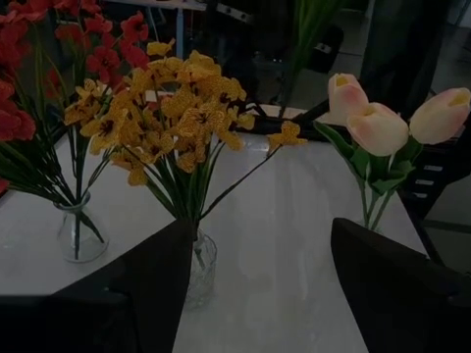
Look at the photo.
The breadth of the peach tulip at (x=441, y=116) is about 2.9 cm.
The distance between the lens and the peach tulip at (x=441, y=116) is 22.1 cm.
